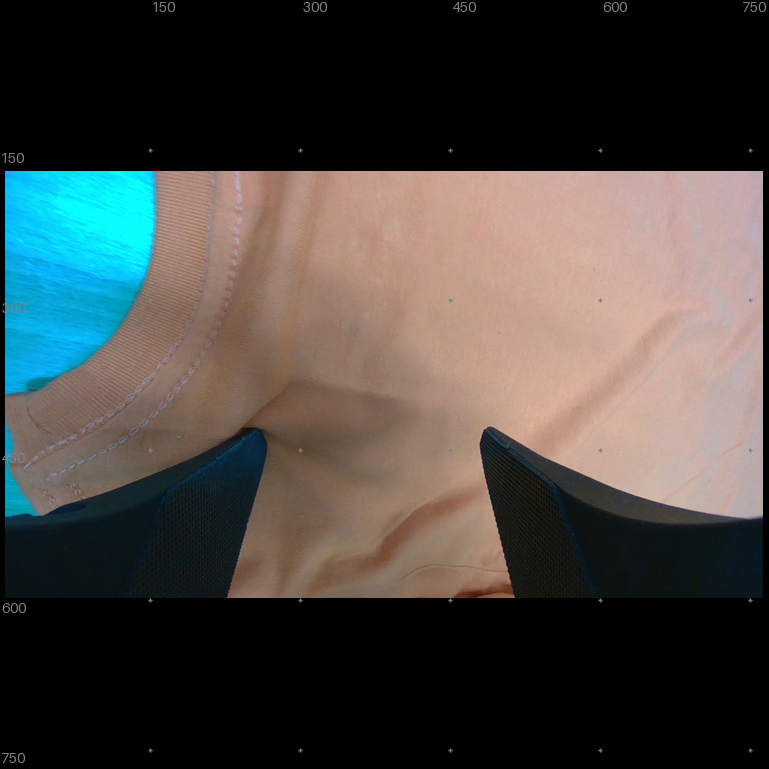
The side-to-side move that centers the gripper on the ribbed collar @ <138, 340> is 3.0 inches to the left.
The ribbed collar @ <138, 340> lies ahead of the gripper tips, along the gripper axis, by 0.5 inches.
